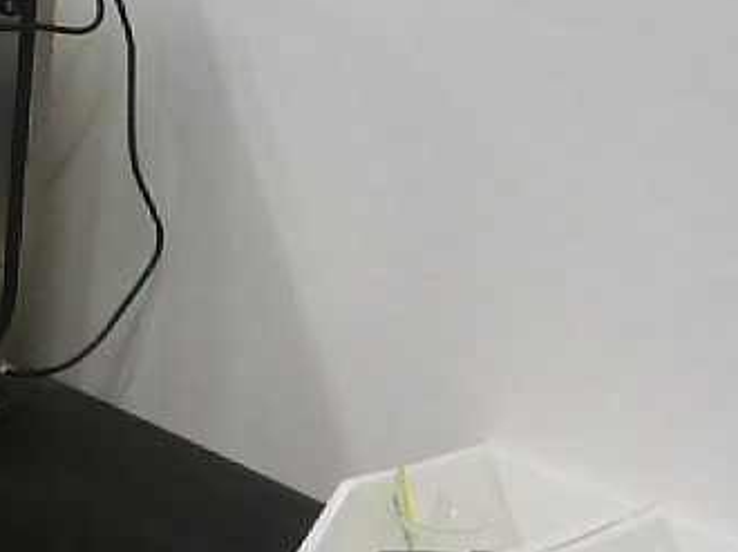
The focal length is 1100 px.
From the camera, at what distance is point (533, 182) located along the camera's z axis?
3.039 ft

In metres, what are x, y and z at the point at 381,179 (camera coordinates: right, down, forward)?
(0.011, -0.089, 1.030)

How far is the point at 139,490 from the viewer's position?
1.048m

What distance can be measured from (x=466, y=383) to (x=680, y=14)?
1.141 ft

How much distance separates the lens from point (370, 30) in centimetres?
103.8

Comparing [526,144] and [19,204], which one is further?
[19,204]

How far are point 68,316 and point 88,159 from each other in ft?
0.617

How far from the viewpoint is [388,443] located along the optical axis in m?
1.026

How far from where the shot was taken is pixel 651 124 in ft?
2.821

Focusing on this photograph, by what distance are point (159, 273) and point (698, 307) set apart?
0.624 metres

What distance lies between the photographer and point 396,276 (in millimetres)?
1020

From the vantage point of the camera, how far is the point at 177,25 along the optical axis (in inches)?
47.37

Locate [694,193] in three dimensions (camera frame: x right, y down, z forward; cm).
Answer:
(24.3, -6.1, 83.7)

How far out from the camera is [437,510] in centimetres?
88.0

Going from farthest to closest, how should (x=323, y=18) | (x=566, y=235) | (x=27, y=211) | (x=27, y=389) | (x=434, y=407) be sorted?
1. (x=27, y=389)
2. (x=27, y=211)
3. (x=323, y=18)
4. (x=434, y=407)
5. (x=566, y=235)

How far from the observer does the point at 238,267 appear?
1.154 metres

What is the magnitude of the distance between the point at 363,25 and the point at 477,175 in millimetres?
193

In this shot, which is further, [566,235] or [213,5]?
[213,5]

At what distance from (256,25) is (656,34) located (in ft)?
1.422

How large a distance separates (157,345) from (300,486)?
0.255 m

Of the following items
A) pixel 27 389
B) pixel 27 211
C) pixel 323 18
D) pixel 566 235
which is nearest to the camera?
pixel 566 235

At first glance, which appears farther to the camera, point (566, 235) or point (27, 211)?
point (27, 211)

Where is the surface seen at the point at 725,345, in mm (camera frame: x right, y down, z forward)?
(263, 52, 821)
